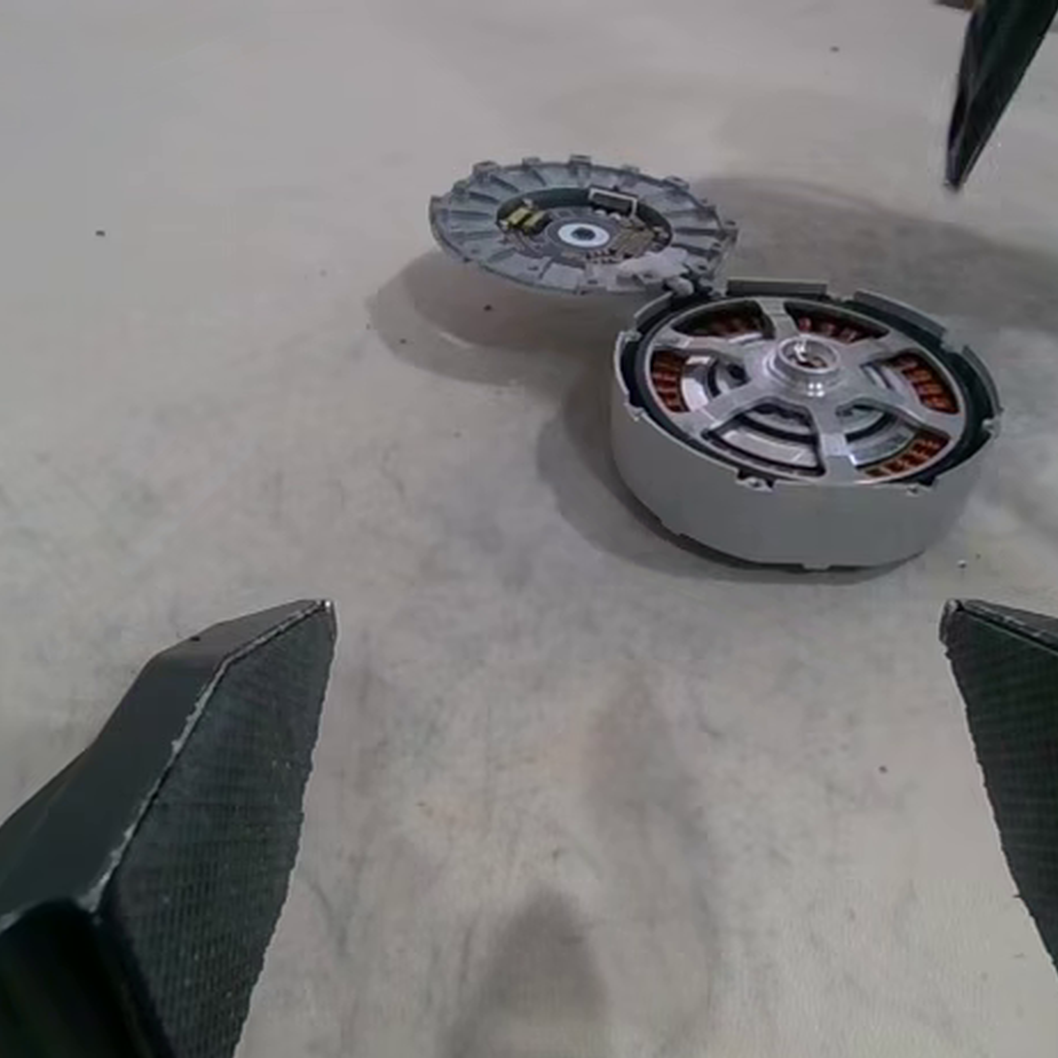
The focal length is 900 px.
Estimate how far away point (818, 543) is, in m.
0.20
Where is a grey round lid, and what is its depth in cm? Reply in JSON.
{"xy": [569, 227], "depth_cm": 27.3}
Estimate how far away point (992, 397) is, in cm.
21.3
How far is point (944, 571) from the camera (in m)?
0.21
